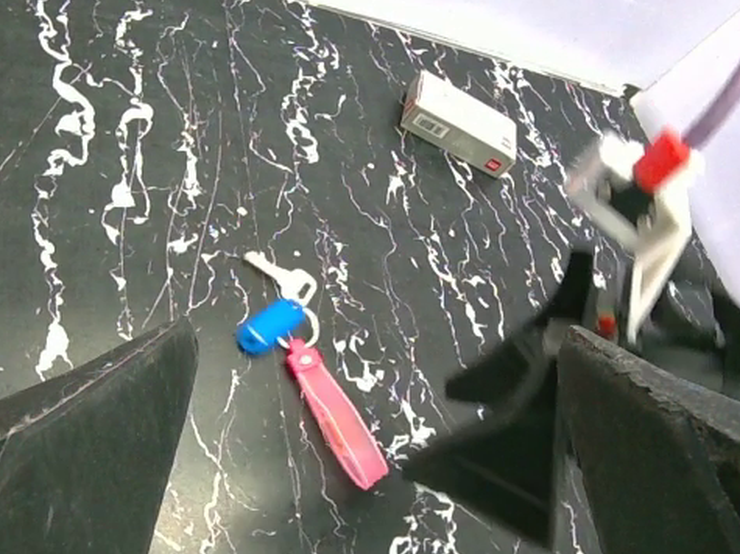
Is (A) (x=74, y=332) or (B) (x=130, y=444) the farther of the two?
(A) (x=74, y=332)

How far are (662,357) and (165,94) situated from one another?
1.245 feet

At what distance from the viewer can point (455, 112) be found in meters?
0.564

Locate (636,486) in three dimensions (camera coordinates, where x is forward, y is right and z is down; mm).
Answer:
(103, 45, 35)

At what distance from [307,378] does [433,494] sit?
4.40 inches

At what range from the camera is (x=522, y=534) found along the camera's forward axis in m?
0.263

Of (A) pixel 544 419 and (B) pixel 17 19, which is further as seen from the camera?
(B) pixel 17 19

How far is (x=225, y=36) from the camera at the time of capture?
51.3 cm

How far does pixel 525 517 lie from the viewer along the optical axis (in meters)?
0.264

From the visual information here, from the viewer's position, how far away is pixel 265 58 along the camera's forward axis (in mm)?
524

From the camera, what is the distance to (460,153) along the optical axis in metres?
0.582

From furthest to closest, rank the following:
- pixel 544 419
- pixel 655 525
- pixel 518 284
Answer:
pixel 518 284, pixel 544 419, pixel 655 525

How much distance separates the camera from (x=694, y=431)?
0.084 m

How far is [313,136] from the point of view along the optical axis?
506 mm

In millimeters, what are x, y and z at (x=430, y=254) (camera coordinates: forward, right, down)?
(505, 50, -19)

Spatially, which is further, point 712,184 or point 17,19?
point 712,184

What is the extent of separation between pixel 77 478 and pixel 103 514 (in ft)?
0.043

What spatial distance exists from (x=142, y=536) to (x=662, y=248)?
20.2 centimetres

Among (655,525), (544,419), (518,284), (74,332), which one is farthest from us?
(518,284)

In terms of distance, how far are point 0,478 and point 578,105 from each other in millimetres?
801

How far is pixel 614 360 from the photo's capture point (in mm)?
115

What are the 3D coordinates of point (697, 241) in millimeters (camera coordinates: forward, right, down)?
(748, 408, -44)

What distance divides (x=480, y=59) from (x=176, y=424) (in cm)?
65.4
